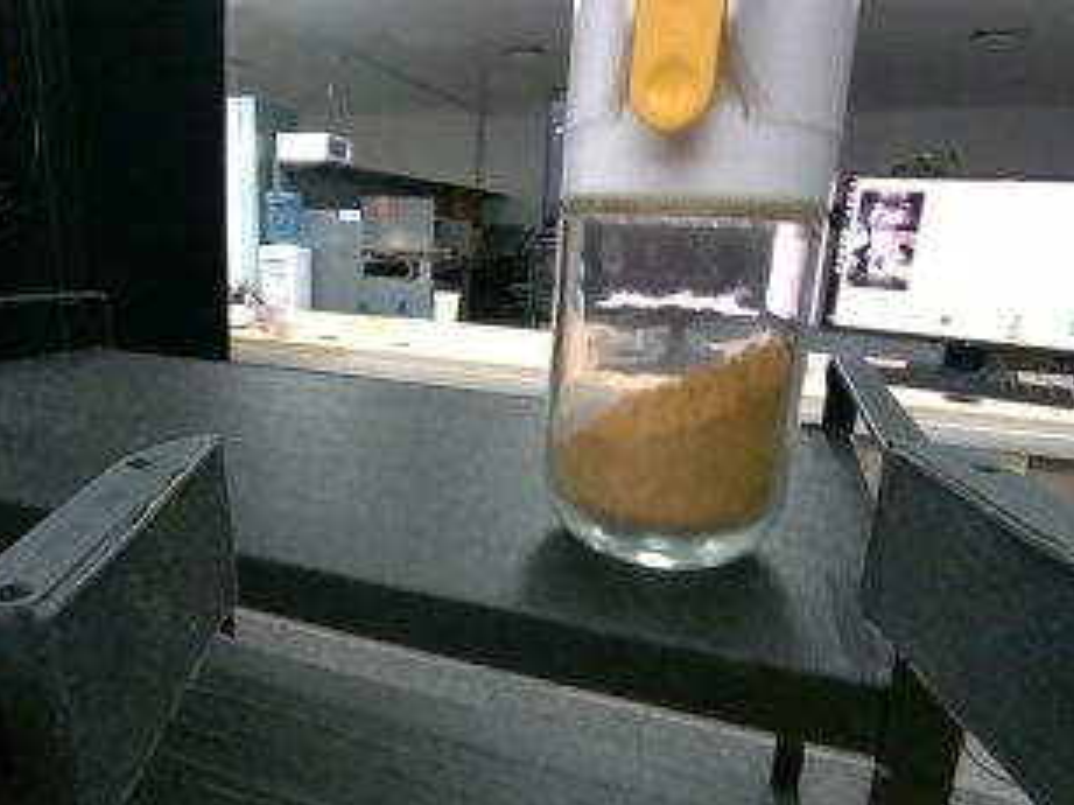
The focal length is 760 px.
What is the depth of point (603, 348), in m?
0.155
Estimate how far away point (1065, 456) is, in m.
1.213
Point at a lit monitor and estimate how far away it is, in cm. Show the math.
Pixel: (1005, 264)
Endpoints: (997, 345), (1009, 181)
Span in the image = sqrt((1009 - 997)^2 + (345 - 181)^2) = 164 px
Physical span ≈ 35.7 cm
Depth = focal length * physical span / span in the image = 760 * 35.7 / 164 = 165.4 cm
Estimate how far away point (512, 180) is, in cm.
654.9
